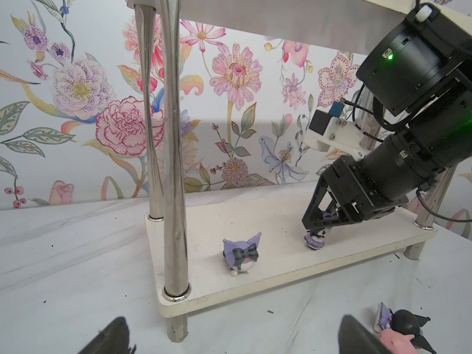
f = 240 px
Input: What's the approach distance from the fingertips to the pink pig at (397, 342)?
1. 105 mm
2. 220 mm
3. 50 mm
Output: 1
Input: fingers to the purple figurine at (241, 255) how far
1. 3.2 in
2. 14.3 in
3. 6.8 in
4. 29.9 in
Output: 3
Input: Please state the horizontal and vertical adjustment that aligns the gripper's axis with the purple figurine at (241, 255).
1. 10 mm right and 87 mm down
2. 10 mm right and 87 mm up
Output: 1
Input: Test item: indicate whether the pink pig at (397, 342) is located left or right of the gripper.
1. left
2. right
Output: 2
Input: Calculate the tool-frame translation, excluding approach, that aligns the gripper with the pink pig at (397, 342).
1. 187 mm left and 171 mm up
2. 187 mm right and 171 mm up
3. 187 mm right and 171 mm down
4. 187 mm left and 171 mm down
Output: 3
